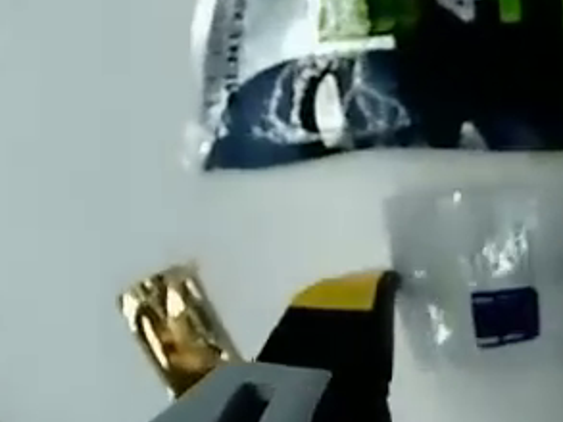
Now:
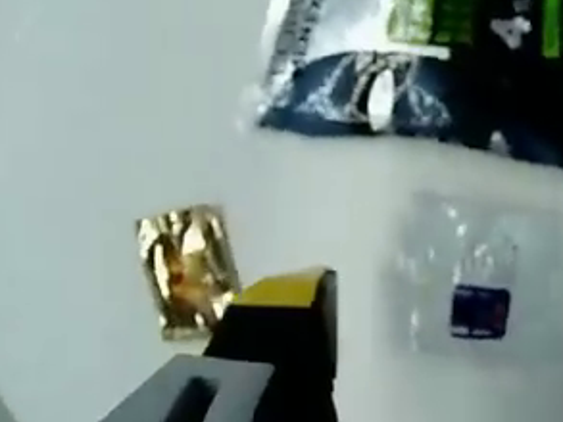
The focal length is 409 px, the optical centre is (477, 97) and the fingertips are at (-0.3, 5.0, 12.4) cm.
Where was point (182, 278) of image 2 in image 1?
[176, 347]
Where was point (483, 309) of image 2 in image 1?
[509, 313]
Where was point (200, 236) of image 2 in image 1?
[180, 300]
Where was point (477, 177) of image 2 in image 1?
[456, 179]
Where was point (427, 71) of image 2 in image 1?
[374, 67]
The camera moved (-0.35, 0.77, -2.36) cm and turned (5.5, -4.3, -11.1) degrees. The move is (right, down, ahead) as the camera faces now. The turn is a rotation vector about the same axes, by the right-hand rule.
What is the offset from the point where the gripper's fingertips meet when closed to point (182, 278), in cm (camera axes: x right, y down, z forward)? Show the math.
Match in image 1: (176, 347)
Lens distortion: too large to triangulate
Estimated depth ≈ 14.1 cm
Right of the camera ≈ -13.9 cm
Down from the camera ≈ 8.6 cm
From the fingertips = (right, down, depth) - fingertips = (-13.9, 8.6, 14.1) - (-0.3, 5.0, 12.4) = (-13.6, 3.6, 1.7) cm
Between the fingers? no
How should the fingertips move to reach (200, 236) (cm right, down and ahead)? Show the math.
Match in image 1: (180, 300)
Lens distortion: too large to triangulate
Estimated depth ≈ 14.8 cm
Right of the camera ≈ -12.7 cm
Down from the camera ≈ 6.4 cm
From the fingertips = (right, down, depth) - fingertips = (-12.7, 6.4, 14.8) - (-0.3, 5.0, 12.4) = (-12.4, 1.4, 2.4) cm
Between the fingers? no
